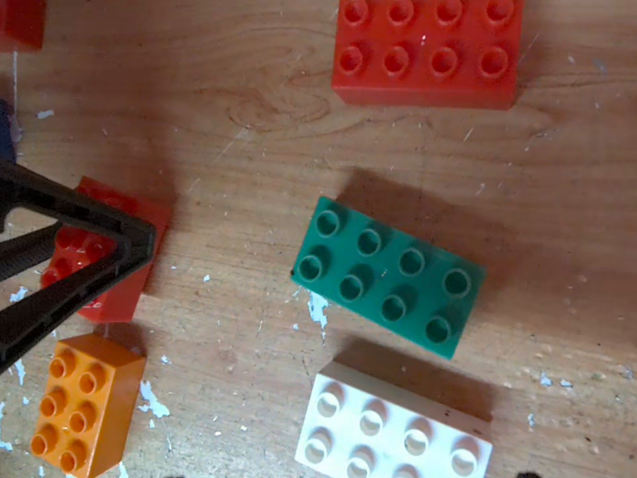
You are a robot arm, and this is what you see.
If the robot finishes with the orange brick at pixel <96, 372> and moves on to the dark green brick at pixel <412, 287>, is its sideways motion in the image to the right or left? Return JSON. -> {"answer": "right"}
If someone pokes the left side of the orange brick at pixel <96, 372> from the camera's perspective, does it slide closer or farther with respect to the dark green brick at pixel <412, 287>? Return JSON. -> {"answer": "closer"}
